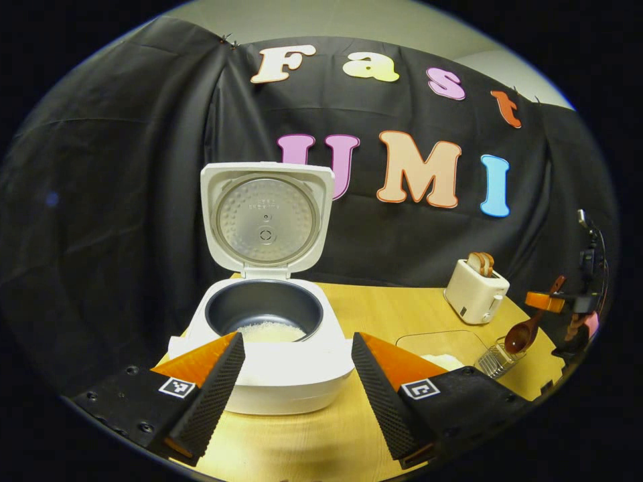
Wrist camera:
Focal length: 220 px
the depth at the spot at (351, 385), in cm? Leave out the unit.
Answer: 30.6
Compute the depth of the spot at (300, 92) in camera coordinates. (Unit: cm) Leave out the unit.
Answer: 62.0
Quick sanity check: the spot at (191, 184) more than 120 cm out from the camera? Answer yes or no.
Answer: no
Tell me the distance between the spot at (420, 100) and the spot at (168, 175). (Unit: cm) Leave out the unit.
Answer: 94.1
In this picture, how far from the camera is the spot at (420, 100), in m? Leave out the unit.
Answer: 0.560
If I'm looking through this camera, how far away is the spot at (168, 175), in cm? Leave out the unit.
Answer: 55.0
